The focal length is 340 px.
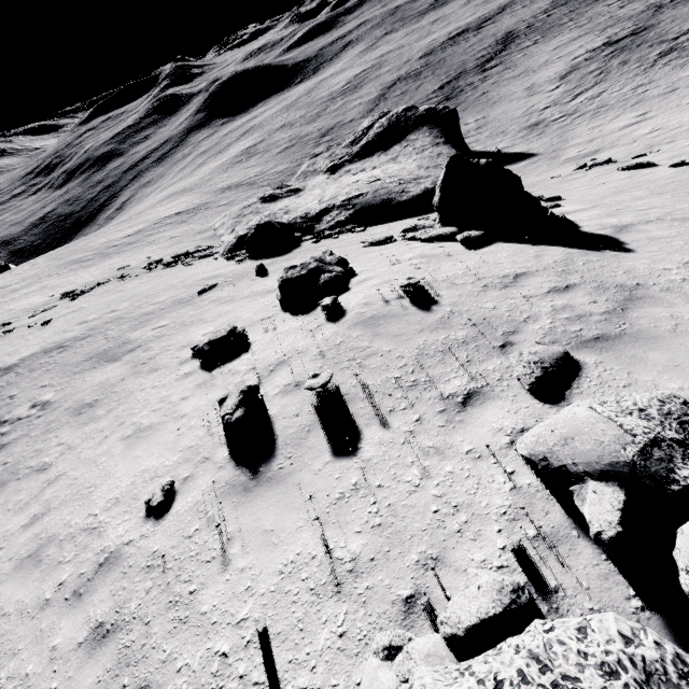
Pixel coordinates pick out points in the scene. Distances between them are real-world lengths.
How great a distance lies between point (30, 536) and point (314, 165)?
4182 centimetres

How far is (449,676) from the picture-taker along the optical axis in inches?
89.2

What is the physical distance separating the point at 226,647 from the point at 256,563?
0.78 metres

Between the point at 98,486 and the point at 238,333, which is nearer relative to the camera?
the point at 98,486

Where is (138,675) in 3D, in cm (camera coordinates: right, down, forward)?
(-216, 347, 361)

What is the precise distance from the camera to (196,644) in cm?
354

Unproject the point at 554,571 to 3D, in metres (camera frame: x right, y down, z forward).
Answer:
(1.84, 1.98, 3.01)

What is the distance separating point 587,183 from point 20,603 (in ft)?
77.2

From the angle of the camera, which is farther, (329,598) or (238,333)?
(238,333)

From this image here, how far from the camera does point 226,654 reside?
3.33 metres

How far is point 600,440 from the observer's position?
3492 millimetres

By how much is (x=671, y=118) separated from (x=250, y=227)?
29044 millimetres

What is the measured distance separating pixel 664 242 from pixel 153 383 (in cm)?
1367

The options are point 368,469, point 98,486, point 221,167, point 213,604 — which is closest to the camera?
point 213,604

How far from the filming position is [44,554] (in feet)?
19.2

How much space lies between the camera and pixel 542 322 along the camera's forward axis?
6160 mm

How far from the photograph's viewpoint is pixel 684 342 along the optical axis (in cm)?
506

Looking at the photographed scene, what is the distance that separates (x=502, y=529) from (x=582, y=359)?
3.14 metres

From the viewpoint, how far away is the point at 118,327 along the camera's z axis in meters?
15.5

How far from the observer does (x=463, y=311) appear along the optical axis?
7012 mm

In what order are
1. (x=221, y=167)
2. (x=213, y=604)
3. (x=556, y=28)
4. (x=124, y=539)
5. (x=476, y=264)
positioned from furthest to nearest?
(x=221, y=167) > (x=556, y=28) > (x=476, y=264) > (x=124, y=539) > (x=213, y=604)

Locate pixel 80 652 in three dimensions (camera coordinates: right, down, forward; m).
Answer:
(-3.19, 3.73, 4.16)
